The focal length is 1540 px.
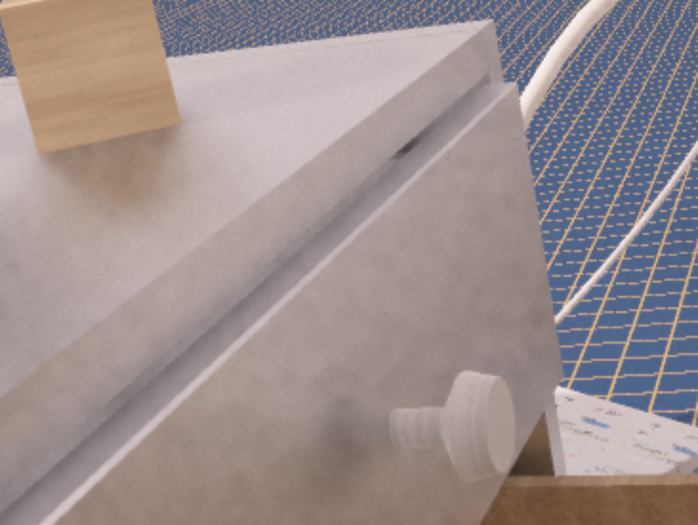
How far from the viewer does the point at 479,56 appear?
1.675 ft

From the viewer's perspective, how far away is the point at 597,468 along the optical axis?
0.613 meters

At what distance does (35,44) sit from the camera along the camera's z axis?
1.457 feet

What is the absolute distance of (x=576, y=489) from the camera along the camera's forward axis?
54.1 centimetres

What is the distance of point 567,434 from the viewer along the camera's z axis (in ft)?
2.131

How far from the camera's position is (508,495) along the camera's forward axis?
0.552 m
